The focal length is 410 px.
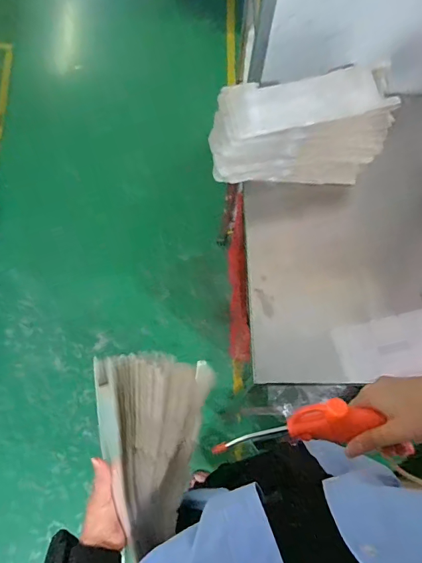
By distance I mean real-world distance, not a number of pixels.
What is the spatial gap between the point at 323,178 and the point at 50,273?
46.26 inches

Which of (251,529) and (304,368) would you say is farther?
(304,368)

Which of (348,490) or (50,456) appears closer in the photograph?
(348,490)

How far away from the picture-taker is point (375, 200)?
3.517 ft

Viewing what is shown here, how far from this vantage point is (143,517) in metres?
0.427

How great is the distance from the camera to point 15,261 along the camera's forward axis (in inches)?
63.57

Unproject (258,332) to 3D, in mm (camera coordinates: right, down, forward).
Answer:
(90, 100, 789)

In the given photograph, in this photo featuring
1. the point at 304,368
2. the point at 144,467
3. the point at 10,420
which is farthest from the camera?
the point at 10,420

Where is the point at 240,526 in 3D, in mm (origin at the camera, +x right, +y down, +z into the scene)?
(20, 167, 268)

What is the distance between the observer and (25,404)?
138.3 centimetres

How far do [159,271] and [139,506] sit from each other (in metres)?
1.289

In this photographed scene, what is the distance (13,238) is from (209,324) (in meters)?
0.890

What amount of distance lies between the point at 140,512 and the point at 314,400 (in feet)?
3.076

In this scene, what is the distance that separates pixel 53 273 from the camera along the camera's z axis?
1.682 m

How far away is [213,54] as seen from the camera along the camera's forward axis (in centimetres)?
244.5

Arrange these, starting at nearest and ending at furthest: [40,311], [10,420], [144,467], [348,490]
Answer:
[348,490], [144,467], [10,420], [40,311]

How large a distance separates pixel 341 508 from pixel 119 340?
50.40 inches

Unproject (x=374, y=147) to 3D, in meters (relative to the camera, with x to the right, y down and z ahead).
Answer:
(0.333, -0.271, 0.892)

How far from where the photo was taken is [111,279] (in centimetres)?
174.9

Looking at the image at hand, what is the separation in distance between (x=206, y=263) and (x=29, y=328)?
2.347ft

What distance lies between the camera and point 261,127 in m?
0.834

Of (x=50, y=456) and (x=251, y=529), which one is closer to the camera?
(x=251, y=529)

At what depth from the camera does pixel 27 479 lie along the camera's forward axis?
1.281m
